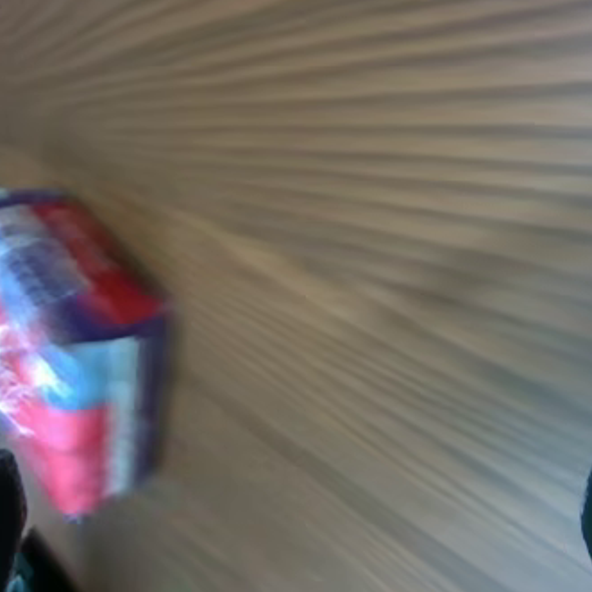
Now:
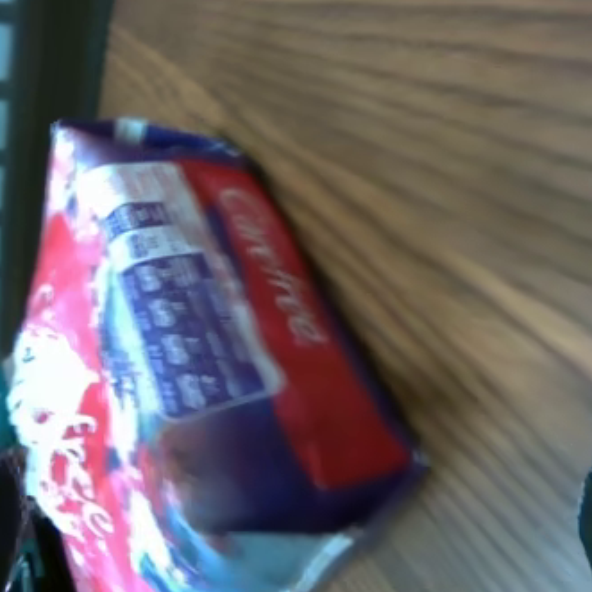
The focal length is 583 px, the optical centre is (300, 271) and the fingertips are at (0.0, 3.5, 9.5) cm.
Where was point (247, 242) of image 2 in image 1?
[70, 232]
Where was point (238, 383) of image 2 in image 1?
[71, 289]
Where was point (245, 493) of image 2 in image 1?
[80, 330]
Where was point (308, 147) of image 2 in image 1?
[107, 184]
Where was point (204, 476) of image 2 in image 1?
[59, 326]
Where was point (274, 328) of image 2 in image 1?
[86, 265]
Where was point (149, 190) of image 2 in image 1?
[11, 218]
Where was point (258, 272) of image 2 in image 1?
[77, 244]
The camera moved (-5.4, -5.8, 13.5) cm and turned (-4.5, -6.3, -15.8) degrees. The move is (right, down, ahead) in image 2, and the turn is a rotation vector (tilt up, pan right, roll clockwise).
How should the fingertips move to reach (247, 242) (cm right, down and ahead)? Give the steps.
In image 1: (70, 232)
Lens distortion: small
Without the rotation = (70, 232) rotated by (4.5, 6.3, 15.8) degrees = (163, 137)
Shift in y = 137 − 242 = -105 px
Pixels from centre = 137 − 271 = -134 px
Depth = (focal length × move down − pixels from centre × move ahead) ÷ shift = (583 × (-5.8) − (-134) × 13.5) ÷ (-105) = (-3381.4 − (-1809)) ÷ (-105) = -1572.4 ÷ (-105) = 15.0 cm
Right of the camera = (x − centre x) × depth ÷ focal length = (247 − 300) × 15.0 ÷ 583 = -1.4 cm
Down from the camera = (y − centre y) × depth ÷ focal length = (242 − 271) × 15.0 ÷ 583 = -0.7 cm
Offset = (right, down, depth) − fingertips = (-1.4, -0.7, 15.0) − (0.0, 3.5, 9.5) = (-1.4, -4.2, 5.5) cm
Would the fingertips close on that exact spot? no
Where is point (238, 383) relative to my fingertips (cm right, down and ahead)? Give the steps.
In image 1: (71, 289)
Lens distortion: small
Without the rotation = (71, 289) rotated by (4.5, 6.3, 15.8) degrees = (150, 191)
Shift in y = 191 − 383 = -192 px
Pixels from centre = 191 − 271 = -80 px
Depth = (focal length × move down − pixels from centre × move ahead) ÷ shift = (583 × (-5.8) − (-80) × 13.5) ÷ (-192) = (-3381.4 − (-1080)) ÷ (-192) = -2301.4 ÷ (-192) = 12.0 cm
Right of the camera = (x − centre x) × depth ÷ focal length = (238 − 300) × 12.0 ÷ 583 = -1.3 cm
Down from the camera = (y − centre y) × depth ÷ focal length = (383 − 271) × 12.0 ÷ 583 = 2.3 cm
Offset = (right, down, depth) − fingertips = (-1.3, 2.3, 12.0) − (0.0, 3.5, 9.5) = (-1.3, -1.2, 2.5) cm
Would the fingertips close on that exact spot? no
